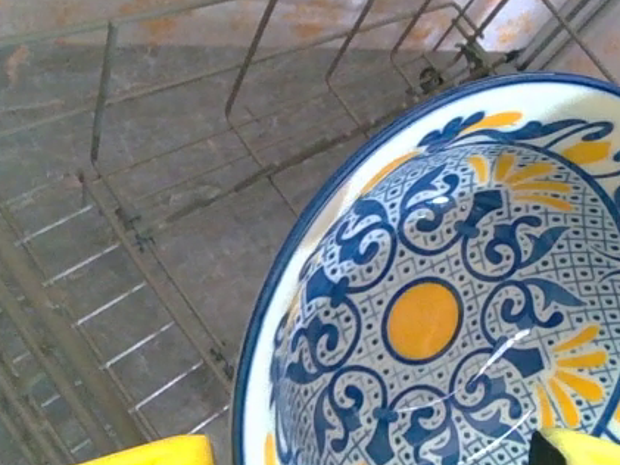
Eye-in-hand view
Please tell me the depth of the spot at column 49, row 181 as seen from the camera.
About 0.423 meters.
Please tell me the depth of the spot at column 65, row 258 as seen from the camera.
About 0.400 meters.
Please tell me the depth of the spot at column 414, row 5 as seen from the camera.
About 0.593 meters.
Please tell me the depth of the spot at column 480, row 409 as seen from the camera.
About 0.155 meters.
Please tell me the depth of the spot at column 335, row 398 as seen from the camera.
About 0.141 meters.
